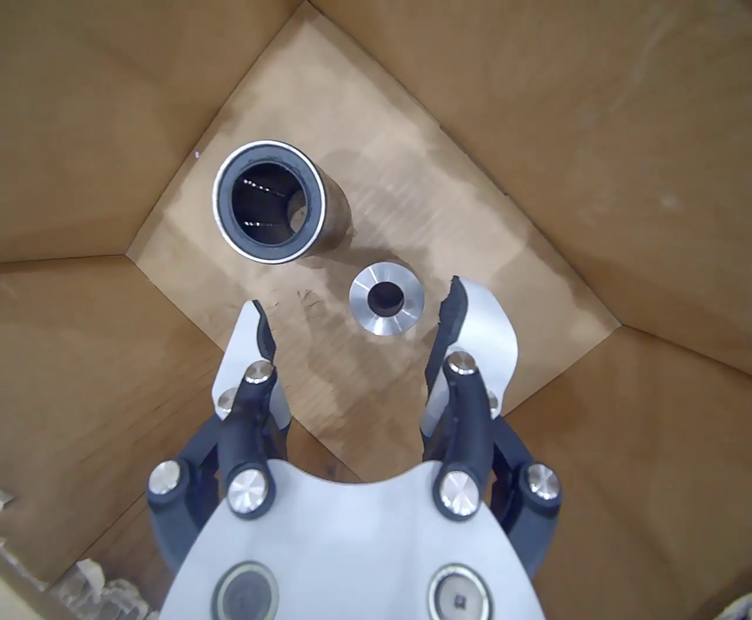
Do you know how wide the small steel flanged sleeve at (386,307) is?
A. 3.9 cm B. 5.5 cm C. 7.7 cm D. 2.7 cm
A. 3.9 cm
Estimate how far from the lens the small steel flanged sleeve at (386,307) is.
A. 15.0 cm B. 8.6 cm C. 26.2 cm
A. 15.0 cm
